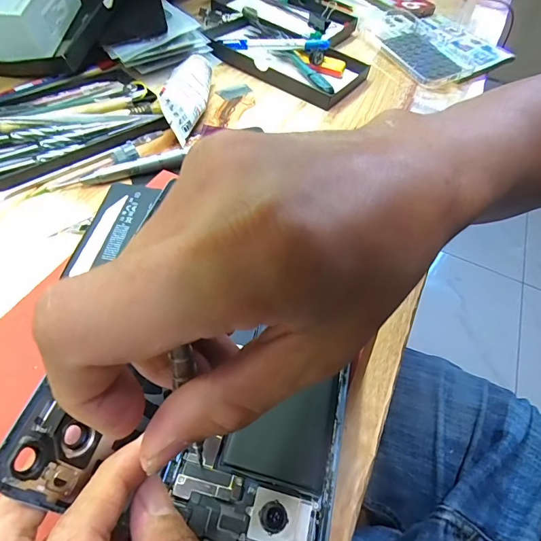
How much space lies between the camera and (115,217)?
27.0 centimetres

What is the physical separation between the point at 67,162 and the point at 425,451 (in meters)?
0.419

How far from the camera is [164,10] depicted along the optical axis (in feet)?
1.326

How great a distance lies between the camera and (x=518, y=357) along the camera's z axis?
1221mm

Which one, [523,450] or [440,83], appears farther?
[440,83]

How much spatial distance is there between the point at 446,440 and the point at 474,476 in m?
0.046

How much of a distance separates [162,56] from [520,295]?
1.328 metres

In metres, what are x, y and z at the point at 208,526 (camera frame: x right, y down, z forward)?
(-0.027, 0.110, 0.166)

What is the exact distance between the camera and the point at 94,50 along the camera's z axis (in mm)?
381

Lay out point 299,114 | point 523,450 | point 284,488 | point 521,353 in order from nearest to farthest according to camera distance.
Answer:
point 284,488
point 523,450
point 299,114
point 521,353

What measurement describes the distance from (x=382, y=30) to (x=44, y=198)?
1.648 ft

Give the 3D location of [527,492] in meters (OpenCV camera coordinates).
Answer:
(0.226, 0.195, 0.339)

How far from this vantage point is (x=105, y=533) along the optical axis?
0.388ft

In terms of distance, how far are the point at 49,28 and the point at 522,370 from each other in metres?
1.400

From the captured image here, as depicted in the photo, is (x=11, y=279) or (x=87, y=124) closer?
(x=11, y=279)

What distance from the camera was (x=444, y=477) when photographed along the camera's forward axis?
365 millimetres

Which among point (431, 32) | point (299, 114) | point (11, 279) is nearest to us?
point (11, 279)

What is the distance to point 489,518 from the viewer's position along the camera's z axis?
0.328 metres

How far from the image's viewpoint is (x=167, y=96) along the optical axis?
0.325 meters

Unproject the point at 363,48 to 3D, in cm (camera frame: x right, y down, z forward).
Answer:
(12.7, -30.4, 52.8)

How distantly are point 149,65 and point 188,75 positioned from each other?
6.9cm

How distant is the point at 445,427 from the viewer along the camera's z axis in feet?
1.263

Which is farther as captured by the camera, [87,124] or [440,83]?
[440,83]
